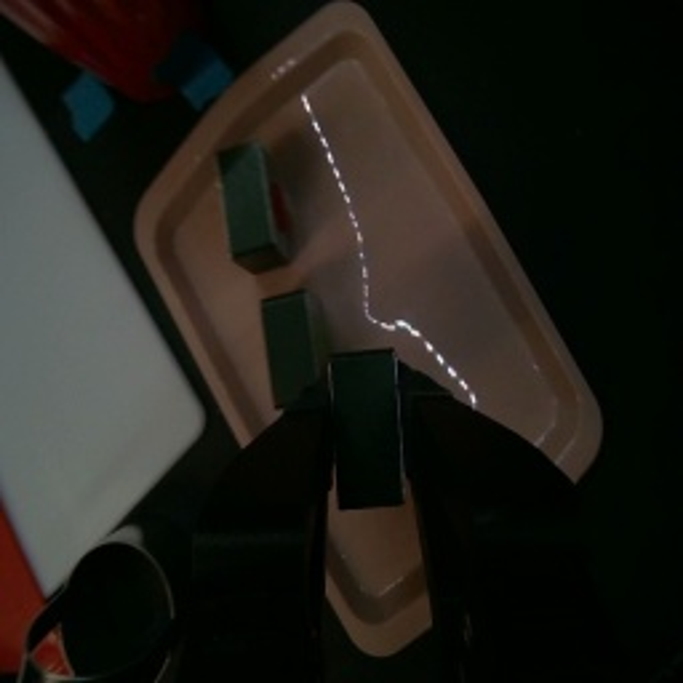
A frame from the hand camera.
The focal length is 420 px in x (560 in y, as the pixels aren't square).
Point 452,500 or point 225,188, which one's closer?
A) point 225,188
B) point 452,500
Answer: B) point 452,500
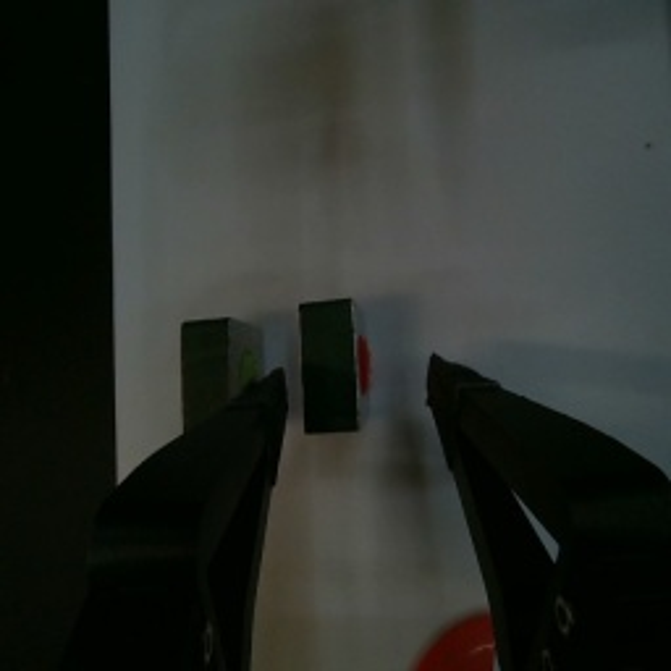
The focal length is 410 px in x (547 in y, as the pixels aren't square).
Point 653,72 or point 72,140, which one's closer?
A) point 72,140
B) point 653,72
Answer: B) point 653,72
